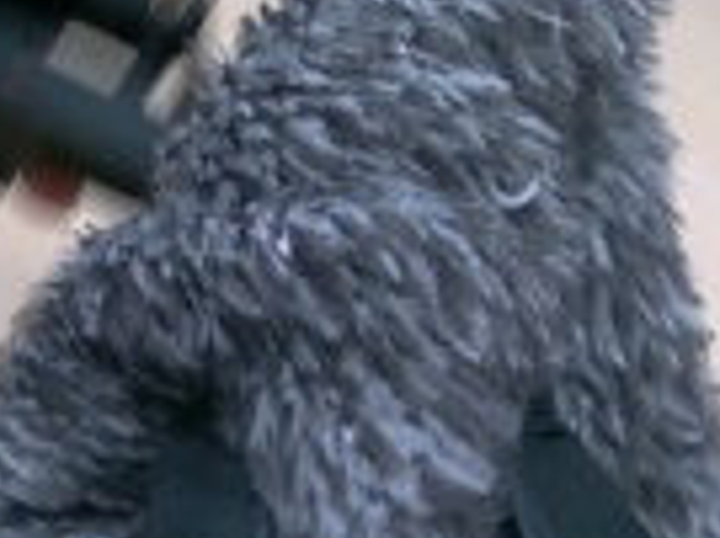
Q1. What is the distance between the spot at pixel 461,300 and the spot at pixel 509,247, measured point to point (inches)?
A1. Around 0.2 inches

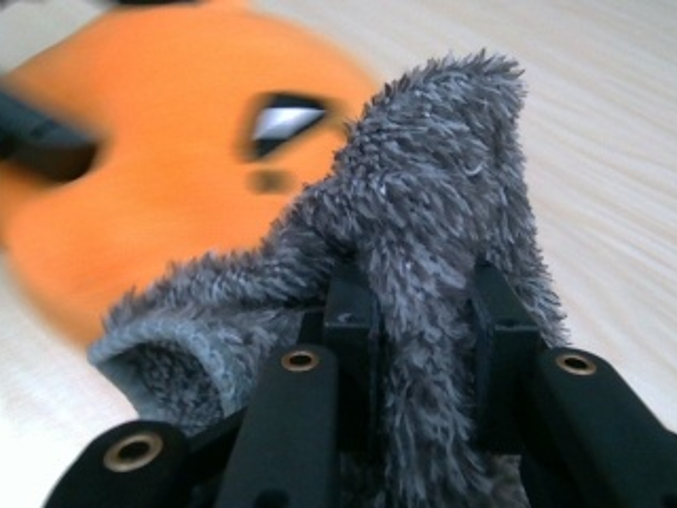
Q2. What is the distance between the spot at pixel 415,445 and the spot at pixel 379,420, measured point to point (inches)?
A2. Around 0.3 inches

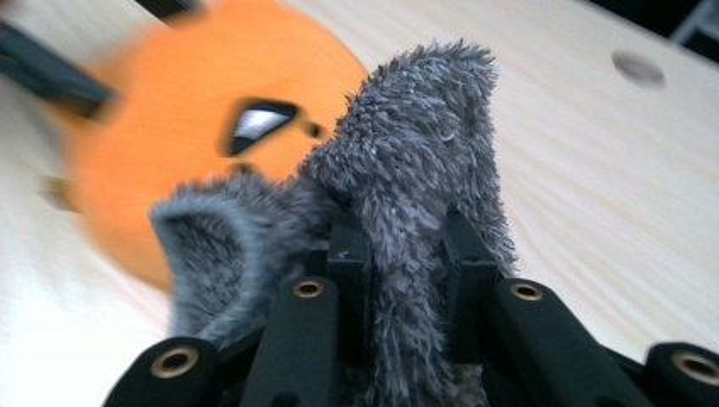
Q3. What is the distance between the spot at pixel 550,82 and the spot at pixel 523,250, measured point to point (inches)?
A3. Around 7.2 inches

